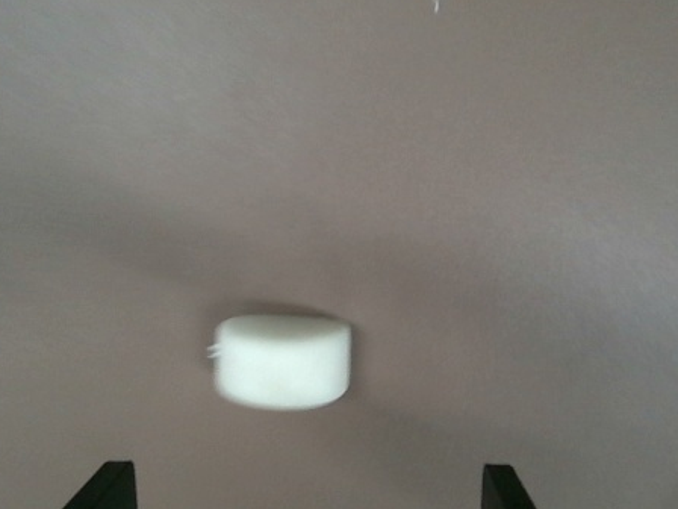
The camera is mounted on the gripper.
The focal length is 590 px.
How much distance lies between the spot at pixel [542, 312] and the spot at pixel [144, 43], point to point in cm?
23.2 centimetres

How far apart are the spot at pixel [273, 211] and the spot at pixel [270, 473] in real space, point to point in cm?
13.8 centimetres

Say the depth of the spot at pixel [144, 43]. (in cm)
27.4 centimetres

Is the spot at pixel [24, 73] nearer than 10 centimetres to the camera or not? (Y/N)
N

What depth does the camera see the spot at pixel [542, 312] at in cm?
29.6 centimetres

